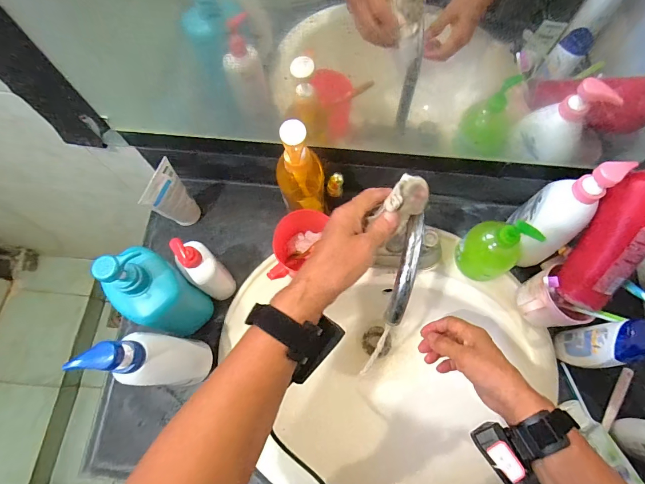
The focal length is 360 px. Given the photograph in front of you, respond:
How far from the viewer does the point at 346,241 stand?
339 millimetres

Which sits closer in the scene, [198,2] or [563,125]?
[563,125]

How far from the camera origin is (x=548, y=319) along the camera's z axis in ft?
1.749

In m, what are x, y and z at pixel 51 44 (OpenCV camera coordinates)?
(-0.317, -0.231, 0.448)

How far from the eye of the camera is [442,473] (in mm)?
540

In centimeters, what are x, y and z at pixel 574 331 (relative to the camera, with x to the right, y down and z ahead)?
(39.4, 14.0, 54.1)

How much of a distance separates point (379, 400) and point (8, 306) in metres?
1.363

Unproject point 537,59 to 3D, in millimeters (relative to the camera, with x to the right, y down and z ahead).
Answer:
(464, -391, 754)

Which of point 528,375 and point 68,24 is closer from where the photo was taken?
point 68,24

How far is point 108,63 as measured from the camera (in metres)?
0.518

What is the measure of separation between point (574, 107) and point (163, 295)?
2.016ft

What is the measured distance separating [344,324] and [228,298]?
23.2cm

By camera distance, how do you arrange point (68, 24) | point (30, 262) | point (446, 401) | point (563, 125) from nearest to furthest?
point (68, 24)
point (563, 125)
point (446, 401)
point (30, 262)

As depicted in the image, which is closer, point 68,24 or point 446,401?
point 68,24

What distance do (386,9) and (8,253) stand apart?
4.976 ft

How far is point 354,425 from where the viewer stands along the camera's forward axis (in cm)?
62.7

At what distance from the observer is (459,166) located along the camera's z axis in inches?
25.15

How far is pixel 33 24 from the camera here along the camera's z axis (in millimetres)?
425

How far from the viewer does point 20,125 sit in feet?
2.065

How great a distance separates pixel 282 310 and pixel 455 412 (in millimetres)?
469

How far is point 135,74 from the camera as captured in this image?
0.552 m

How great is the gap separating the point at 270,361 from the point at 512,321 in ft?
1.504

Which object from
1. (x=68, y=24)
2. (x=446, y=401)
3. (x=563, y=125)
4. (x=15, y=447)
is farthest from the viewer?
(x=15, y=447)
